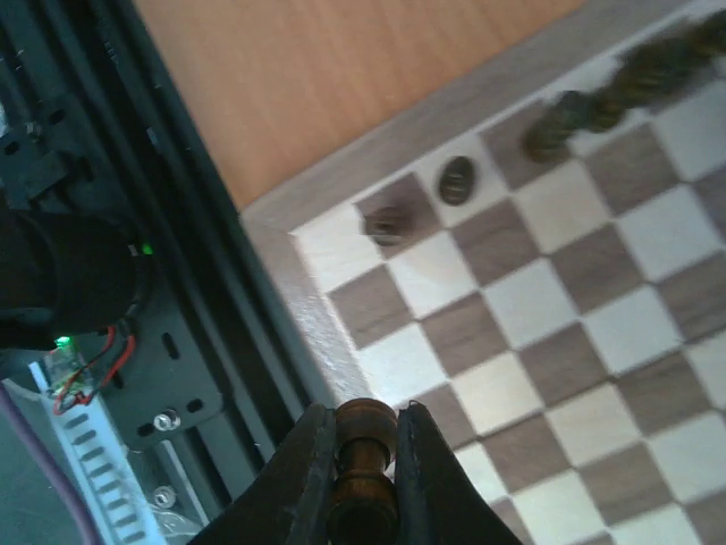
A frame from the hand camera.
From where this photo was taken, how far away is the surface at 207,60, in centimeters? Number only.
23.4
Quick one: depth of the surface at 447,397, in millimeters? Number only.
197
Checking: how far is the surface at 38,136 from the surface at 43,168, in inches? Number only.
0.9
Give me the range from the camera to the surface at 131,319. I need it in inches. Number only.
9.5
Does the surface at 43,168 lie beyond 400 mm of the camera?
No.
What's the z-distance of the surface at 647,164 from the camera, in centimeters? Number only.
17.9
